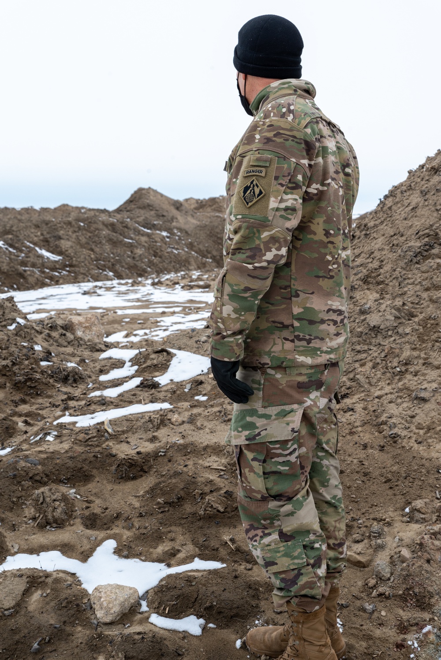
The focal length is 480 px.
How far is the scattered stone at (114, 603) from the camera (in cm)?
208.8
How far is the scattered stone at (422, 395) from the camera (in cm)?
324.6
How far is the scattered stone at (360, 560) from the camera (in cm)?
228.5
